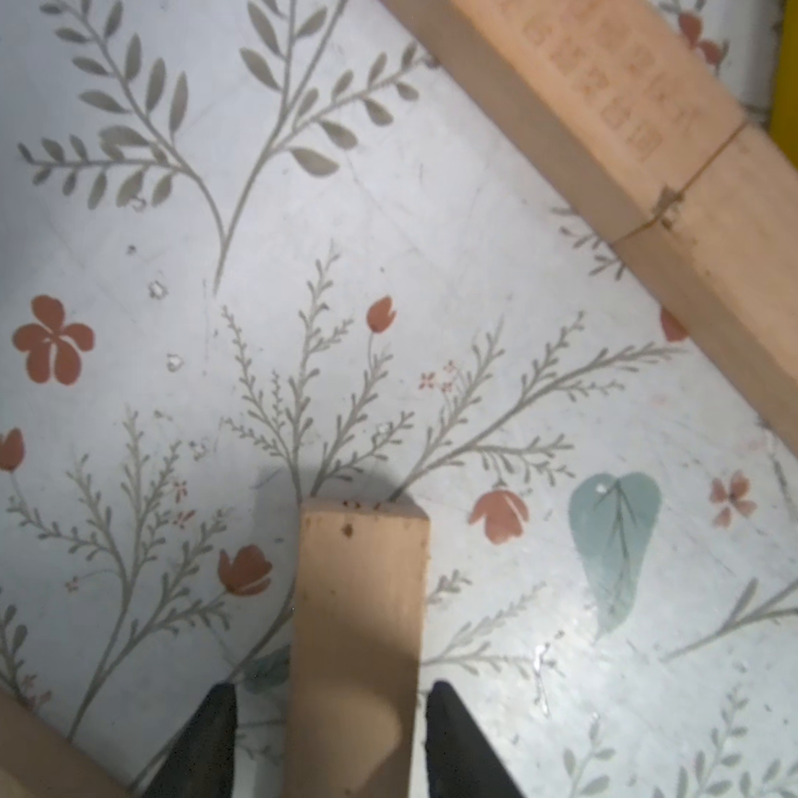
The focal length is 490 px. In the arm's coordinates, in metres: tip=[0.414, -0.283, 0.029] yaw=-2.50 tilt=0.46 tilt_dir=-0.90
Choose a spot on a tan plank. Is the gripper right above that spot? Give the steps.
Tan plank: at (363, 543)
Spot straight below the gripper: (328, 706)
Error right in the picture ≈ 0.007 m
Error up in the picture ≈ 0.032 m
Picture right, in the arm's axes = (cos(yaw), sin(yaw)) = (cos(-2.50), sin(-2.50)) = (-0.801, -0.598)
Picture up, in the arm's axes = (-sin(yaw), cos(yaw)) = (0.598, -0.801)
Move = error right × picture right + error up × picture up = 0.007 × (-0.801, -0.598) + 0.032 × (0.598, -0.801) = (0.014, -0.030) m
New position = tip + move = (0.414, -0.283) + (0.014, -0.030) = (0.428, -0.313) m
Distance to move = √(0.014² + (-0.030)²) = 0.033 m
Lined up (within 0.02 m)? 0.033 ≥ 0.02, so no
